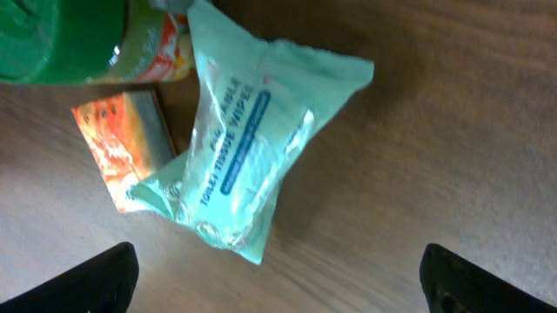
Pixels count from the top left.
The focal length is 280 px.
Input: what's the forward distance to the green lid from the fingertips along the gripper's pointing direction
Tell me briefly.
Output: Looks like 2.2 cm.
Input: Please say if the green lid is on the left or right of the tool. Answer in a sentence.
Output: For the green lid, it's left.
